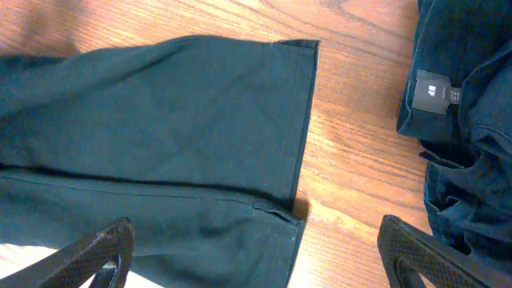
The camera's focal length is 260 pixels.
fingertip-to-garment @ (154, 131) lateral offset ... left: 0.122 metres
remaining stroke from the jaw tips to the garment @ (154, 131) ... 0.218 metres
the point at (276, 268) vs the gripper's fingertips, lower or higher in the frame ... lower
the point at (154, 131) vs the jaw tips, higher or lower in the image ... higher
